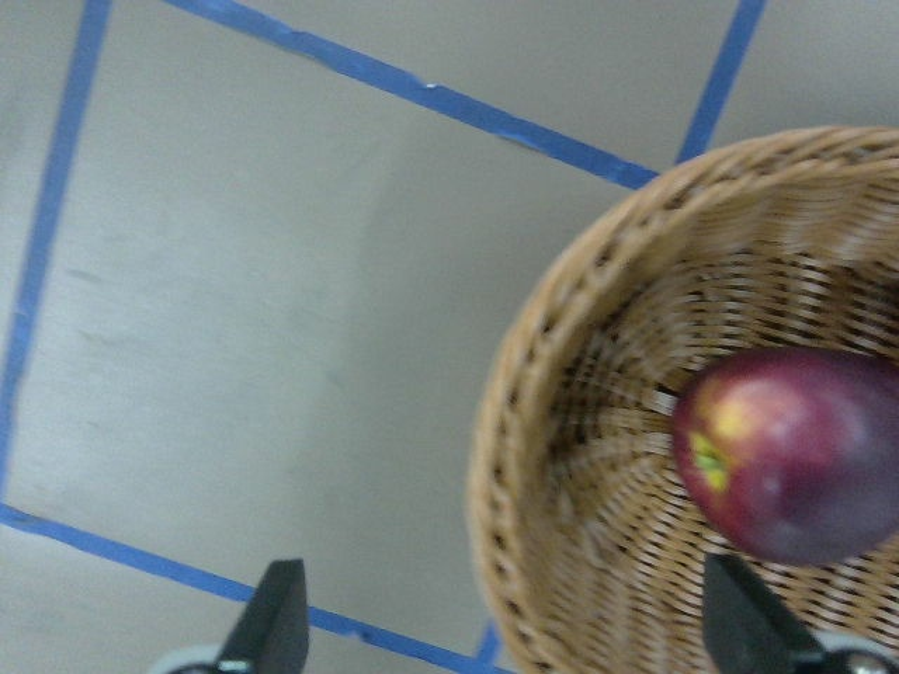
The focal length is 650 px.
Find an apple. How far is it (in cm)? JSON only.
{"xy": [784, 434], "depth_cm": 21.0}
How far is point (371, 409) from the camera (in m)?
0.284
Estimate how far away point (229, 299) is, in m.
0.273
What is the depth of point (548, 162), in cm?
26.2
